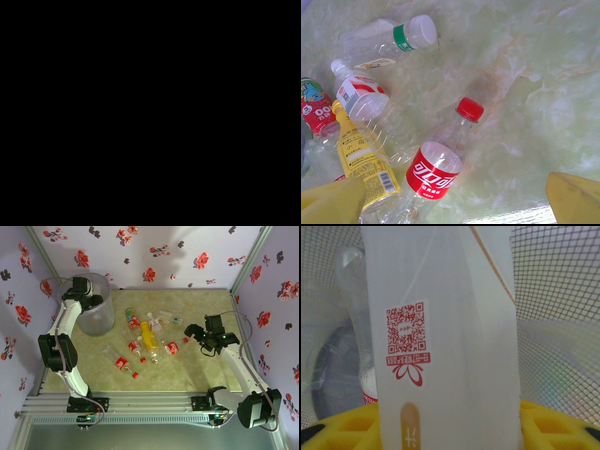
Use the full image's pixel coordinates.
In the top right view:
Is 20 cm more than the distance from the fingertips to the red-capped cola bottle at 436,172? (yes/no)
yes
